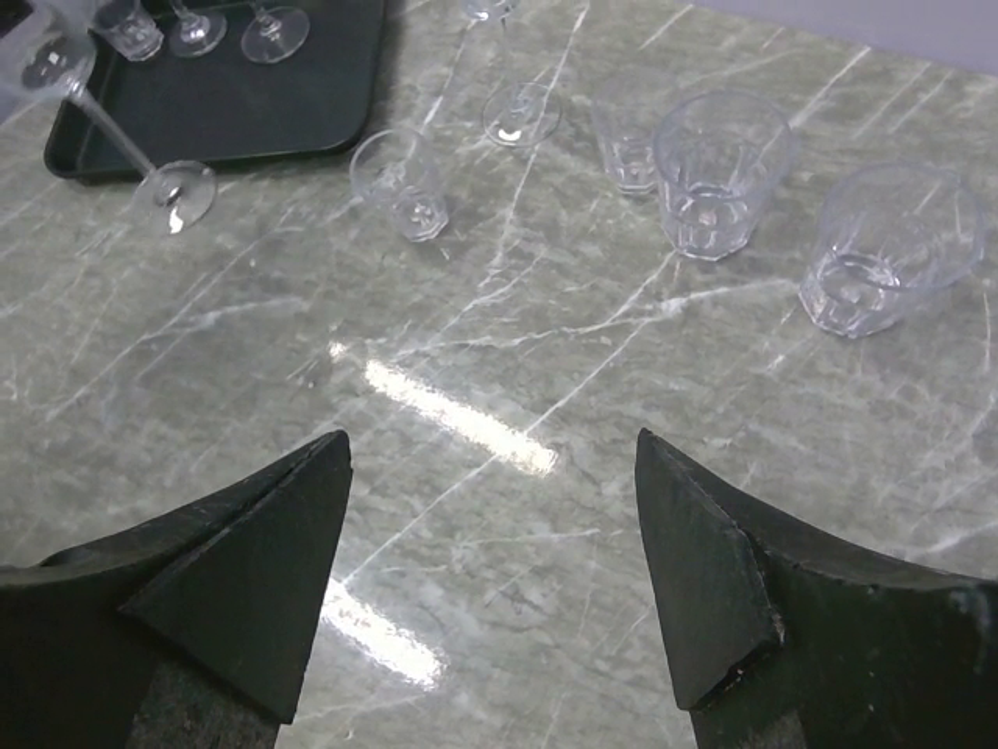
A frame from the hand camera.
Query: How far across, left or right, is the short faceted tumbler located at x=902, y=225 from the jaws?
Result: Looks like 27.7 centimetres to the right.
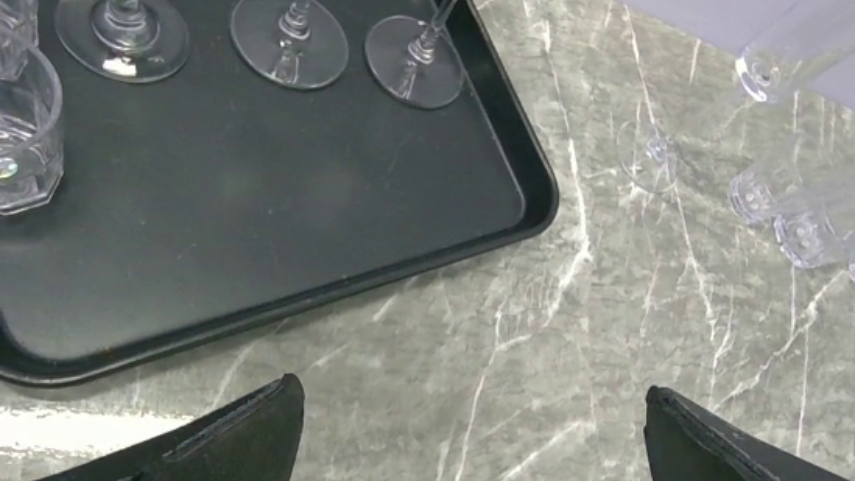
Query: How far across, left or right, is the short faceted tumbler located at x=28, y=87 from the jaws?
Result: Looks like 22.5 centimetres to the left.
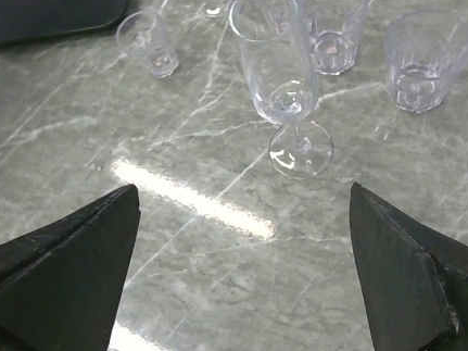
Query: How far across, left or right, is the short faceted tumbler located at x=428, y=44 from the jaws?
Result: Looks like 21.1 centimetres to the right.
